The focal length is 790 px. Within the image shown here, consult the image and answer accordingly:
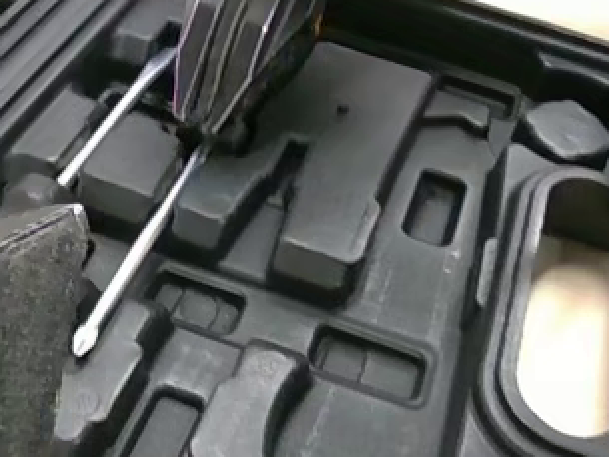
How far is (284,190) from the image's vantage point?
0.219 meters

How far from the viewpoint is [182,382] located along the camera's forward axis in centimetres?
18.4

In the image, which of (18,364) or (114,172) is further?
(114,172)

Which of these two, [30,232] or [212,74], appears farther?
[212,74]

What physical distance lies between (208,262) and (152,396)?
0.039 meters

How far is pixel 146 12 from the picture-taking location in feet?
0.831

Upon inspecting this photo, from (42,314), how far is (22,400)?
0.036ft

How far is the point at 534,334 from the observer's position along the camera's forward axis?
0.706 ft

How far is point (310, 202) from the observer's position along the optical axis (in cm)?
20.8

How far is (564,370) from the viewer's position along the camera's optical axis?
20.7 centimetres

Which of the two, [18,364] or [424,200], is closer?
[18,364]

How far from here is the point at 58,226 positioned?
96 millimetres

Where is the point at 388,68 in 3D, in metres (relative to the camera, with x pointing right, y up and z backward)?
(0.026, 0.050, -0.250)

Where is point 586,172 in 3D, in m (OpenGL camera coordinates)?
(0.079, 0.016, -0.220)

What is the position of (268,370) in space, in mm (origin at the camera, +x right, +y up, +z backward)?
(-8, -32, -177)

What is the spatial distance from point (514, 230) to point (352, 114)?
0.197ft

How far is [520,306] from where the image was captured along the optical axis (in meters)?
0.188

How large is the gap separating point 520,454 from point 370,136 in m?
0.102

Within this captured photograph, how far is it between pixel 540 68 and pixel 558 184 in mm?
61

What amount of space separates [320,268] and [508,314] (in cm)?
4.7

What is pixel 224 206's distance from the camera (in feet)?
0.667
